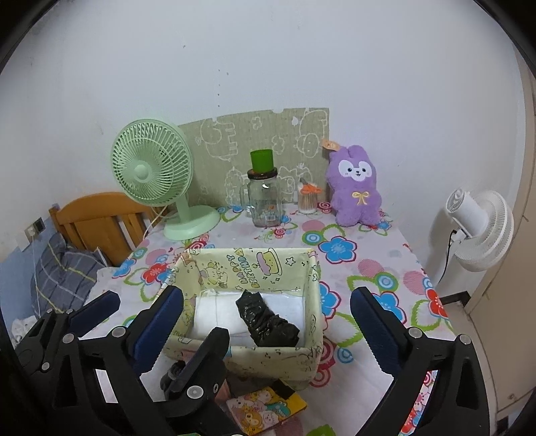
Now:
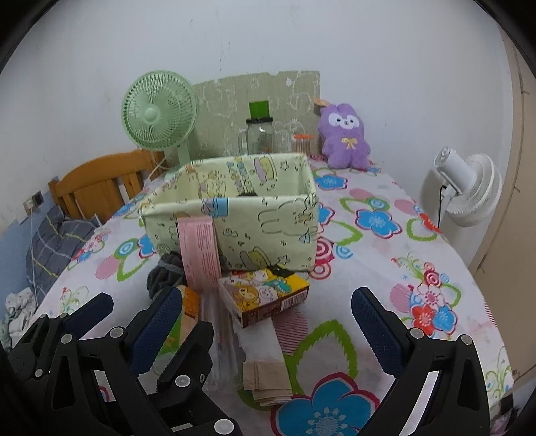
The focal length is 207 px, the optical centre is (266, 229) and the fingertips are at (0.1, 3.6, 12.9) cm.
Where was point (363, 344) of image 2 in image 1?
out of view
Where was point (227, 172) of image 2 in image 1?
[227, 264]
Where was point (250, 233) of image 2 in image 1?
[254, 367]
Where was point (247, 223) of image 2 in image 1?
[251, 362]
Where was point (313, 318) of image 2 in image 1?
[309, 422]
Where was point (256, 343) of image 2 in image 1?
out of view
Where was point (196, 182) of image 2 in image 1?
[196, 270]
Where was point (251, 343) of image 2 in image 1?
out of view
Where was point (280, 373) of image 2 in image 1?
out of view
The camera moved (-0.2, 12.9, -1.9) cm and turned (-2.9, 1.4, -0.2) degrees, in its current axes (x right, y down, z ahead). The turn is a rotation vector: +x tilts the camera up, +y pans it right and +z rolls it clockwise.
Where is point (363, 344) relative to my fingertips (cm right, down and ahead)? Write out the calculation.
Same point in image 1: out of view, so can't triangulate
Estimated depth ≈ 15.4 cm
Right of the camera ≈ 8.9 cm
Down from the camera ≈ 10.5 cm
Offset = (right, down, depth) − fingertips = (8.9, 10.5, 15.4) − (0.1, 3.6, 12.9) = (8.8, 6.9, 2.5) cm
Would the fingertips close on that exact spot? no
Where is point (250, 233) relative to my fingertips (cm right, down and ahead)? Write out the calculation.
Same point in image 1: (254, 367)
Lens distortion: too large to triangulate
Estimated depth ≈ 20.4 cm
Right of the camera = (x − centre x) × depth ÷ focal length = (250 − 266) × 20.4 ÷ 207 = -1.6 cm
Down from the camera = (y − centre y) × depth ÷ focal length = (233 − 229) × 20.4 ÷ 207 = 0.4 cm
Offset = (right, down, depth) − fingertips = (-1.6, 0.4, 20.4) − (0.1, 3.6, 12.9) = (-1.7, -3.2, 7.5) cm
Would the fingertips close on that exact spot? no
